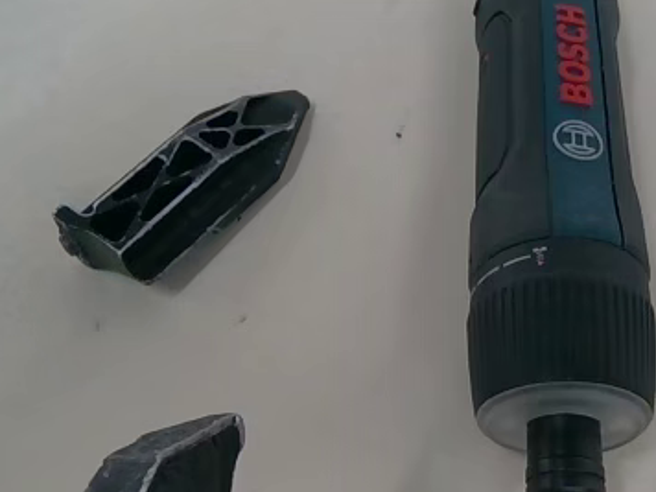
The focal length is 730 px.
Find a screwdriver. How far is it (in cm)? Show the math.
Position in the image: (559, 314)
Endpoints: (468, 361), (655, 361)
Size in pixels = 655 - 468 = 187 px
True size ≈ 3.6 cm
Depth = focal length × true size / size in pixels = 730 × 3.6 / 187 = 14.1 cm
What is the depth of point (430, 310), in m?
0.168
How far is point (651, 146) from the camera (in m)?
0.187
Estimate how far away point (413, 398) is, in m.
0.157
